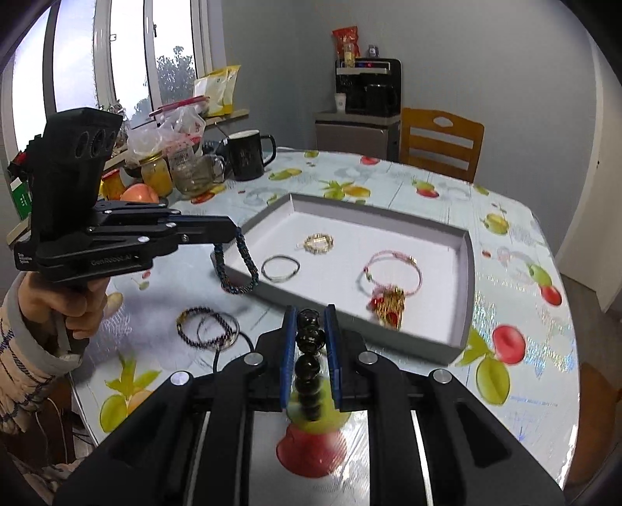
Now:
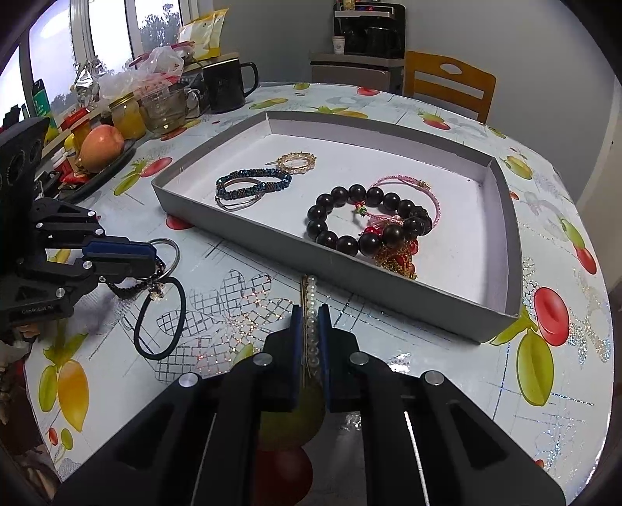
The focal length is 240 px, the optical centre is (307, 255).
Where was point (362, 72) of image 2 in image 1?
[363, 131]
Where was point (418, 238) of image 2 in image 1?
[405, 300]
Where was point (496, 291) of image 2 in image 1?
[457, 332]
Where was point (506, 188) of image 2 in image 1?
[472, 257]
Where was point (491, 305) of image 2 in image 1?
[453, 342]
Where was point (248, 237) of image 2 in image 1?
[296, 304]
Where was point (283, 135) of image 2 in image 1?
[304, 214]
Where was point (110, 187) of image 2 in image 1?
hidden
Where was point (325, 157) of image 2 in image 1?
[340, 237]
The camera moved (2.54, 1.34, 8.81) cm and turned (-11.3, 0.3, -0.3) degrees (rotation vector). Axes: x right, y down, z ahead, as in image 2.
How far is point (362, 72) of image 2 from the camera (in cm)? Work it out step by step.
In image 1: (363, 131)
Lens distortion: too large to triangulate
Estimated depth: about 79.6 cm
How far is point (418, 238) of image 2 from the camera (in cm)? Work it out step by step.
In image 1: (405, 300)
Lens distortion: too large to triangulate
Estimated depth: about 16.3 cm
